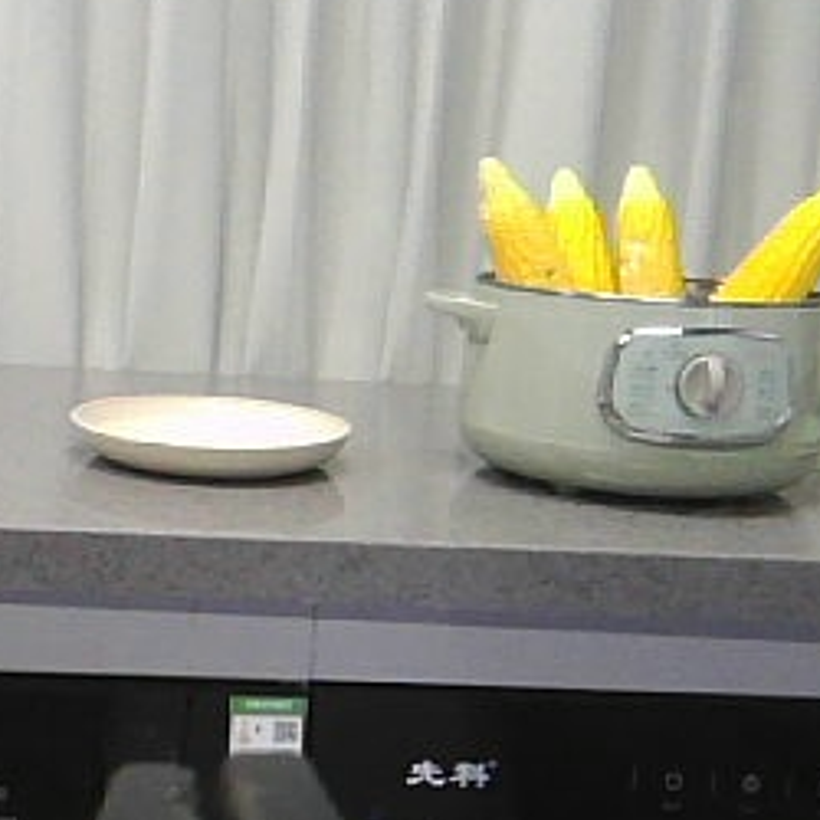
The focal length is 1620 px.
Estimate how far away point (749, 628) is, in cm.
94.1
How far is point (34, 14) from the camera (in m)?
1.463
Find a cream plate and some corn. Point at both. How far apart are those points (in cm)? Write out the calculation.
Cream plate: pixel (168, 447), depth ≈ 103.3 cm
Corn: pixel (798, 250), depth ≈ 108.6 cm
Offset in the image plane ≈ 43.8 cm
Depth offset = 108.6 − 103.3 = 5.3 cm
Total distance = √(offset in the image plane² + depth offset²) = √(43.8² + 5.3²) = 44.1 cm
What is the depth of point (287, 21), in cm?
145.7
